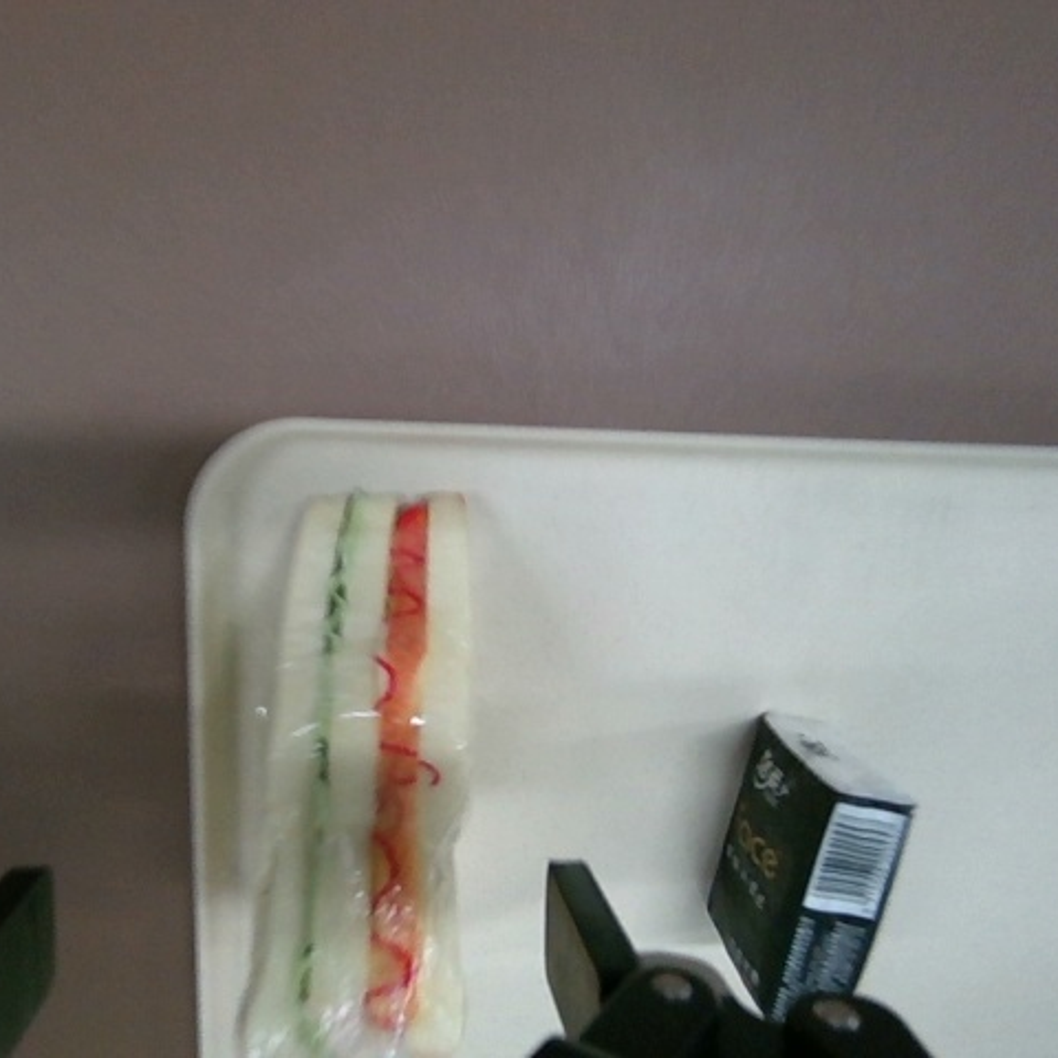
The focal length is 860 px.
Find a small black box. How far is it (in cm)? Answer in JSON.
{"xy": [807, 843], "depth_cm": 23.1}
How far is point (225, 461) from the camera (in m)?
0.26
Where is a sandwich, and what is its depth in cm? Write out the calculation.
Pixel: (366, 774)
Edges: (273, 773), (465, 778)
Size in the image = sqrt((465 - 273)^2 + (778 - 773)^2) = 192 px
True size ≈ 4.8 cm
Depth = focal length * true size / size in the image = 860 * 4.8 / 192 = 21.5 cm
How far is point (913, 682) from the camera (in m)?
0.28
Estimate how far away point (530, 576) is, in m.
0.27
